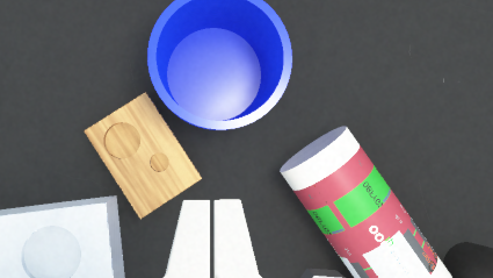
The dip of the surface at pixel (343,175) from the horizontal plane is 2°.
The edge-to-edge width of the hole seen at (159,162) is 0.5 in.
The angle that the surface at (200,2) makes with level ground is 88°.
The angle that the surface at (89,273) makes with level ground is 0°.
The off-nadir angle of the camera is 7°.
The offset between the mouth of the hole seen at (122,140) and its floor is 0.3 in.
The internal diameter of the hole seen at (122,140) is 1.0 in.
